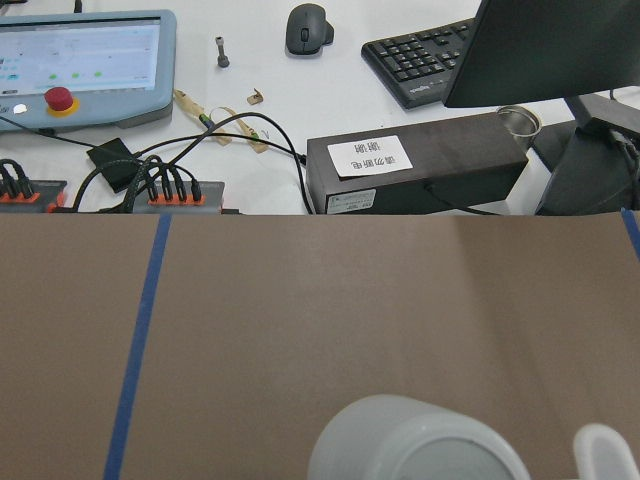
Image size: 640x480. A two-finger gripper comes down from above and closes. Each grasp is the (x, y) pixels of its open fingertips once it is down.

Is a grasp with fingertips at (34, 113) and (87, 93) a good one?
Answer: Yes

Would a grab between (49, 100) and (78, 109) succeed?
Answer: Yes

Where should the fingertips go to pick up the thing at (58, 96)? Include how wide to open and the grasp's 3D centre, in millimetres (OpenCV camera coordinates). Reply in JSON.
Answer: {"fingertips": [[33, 115], [91, 95]], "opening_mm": 69, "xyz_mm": [-309, -160, 552]}

